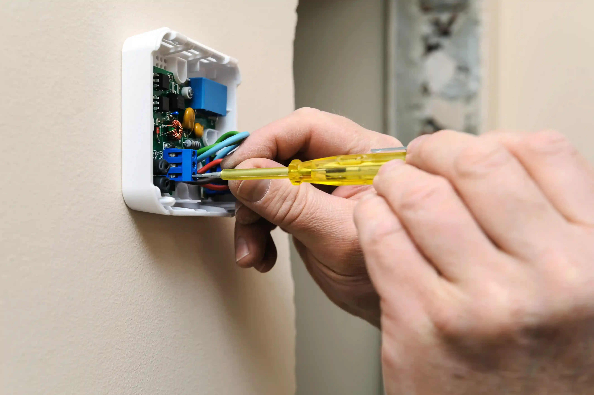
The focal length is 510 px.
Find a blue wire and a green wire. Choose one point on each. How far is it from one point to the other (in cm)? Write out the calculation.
Blue wire: at (223, 145), depth ≈ 26.0 cm
Green wire: at (216, 142), depth ≈ 26.6 cm
Offset across the image ≈ 0.5 cm
Depth offset = 26.6 - 26.0 = 0.6 cm
Distance = sqrt(offset across the image^2 + depth offset^2) = sqrt(0.5^2 + 0.6^2) = 0.8 cm
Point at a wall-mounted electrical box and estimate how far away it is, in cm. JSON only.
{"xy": [173, 122], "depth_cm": 24.9}
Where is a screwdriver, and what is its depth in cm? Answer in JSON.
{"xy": [316, 170], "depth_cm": 20.2}
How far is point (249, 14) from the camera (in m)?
0.33
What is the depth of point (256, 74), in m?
0.34
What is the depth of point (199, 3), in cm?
28.3
